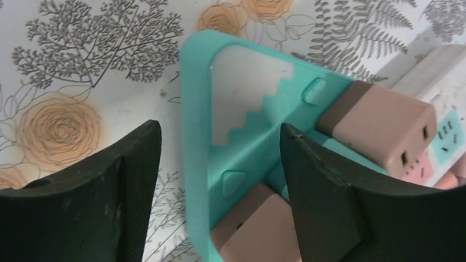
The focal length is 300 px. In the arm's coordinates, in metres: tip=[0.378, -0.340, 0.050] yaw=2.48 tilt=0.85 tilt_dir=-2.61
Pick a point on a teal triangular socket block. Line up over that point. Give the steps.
Teal triangular socket block: pixel (239, 113)
Spot straight below the gripper: (219, 127)
Gap right in the image ≈ 0.007 m
Gap up in the image ≈ 0.008 m
Image right, in the arm's axes = (cos(yaw), sin(yaw)) = (cos(2.48), sin(2.48)) = (-0.789, 0.614)
Image up, in the arm's axes = (-sin(yaw), cos(yaw)) = (-0.614, -0.789)
Move = gap right × image right + gap up × image up = 0.007 × (-0.789, 0.614) + 0.008 × (-0.614, -0.789) = (-0.010, -0.002) m
New position = tip + move = (0.378, -0.340) + (-0.010, -0.002) = (0.368, -0.342) m
Distance to move = √((-0.010)² + (-0.002)²) = 0.010 m
Lined up to begin with (within 0.02 m)? 0.010 < 0.02, so yes
